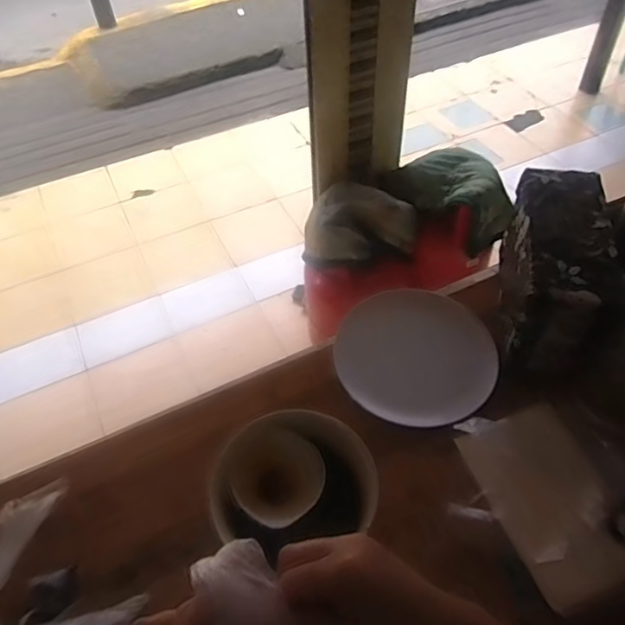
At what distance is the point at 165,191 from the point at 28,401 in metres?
1.047

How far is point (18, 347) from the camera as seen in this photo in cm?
181.5

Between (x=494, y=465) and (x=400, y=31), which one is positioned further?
(x=400, y=31)

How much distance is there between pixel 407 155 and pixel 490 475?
2.009m

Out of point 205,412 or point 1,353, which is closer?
point 205,412

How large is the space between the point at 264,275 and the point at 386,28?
96.2 cm

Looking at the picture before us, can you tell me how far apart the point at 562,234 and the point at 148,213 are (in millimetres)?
1884

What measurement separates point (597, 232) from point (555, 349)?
0.156 meters

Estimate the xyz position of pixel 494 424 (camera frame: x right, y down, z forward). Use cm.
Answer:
(22.9, 14.0, 69.3)

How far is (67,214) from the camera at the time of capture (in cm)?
224.1

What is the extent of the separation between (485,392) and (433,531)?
0.187 m

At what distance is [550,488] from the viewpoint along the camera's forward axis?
0.638 metres

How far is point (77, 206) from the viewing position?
2266 millimetres

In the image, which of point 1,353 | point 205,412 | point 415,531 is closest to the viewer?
point 415,531

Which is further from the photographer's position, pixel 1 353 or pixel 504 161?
pixel 504 161

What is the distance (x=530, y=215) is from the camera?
710 millimetres

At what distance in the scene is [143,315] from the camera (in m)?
1.946

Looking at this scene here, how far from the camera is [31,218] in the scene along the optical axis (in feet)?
7.334

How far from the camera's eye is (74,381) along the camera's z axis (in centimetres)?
174.4

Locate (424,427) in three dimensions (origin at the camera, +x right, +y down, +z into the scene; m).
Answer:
(0.140, 0.144, 0.695)

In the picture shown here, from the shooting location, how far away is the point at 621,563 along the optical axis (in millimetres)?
585

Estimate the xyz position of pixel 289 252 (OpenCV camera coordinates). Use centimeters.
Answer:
(-8.6, -21.9, 201.1)

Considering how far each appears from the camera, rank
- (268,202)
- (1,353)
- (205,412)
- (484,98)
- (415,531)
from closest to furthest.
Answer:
1. (415,531)
2. (205,412)
3. (1,353)
4. (268,202)
5. (484,98)
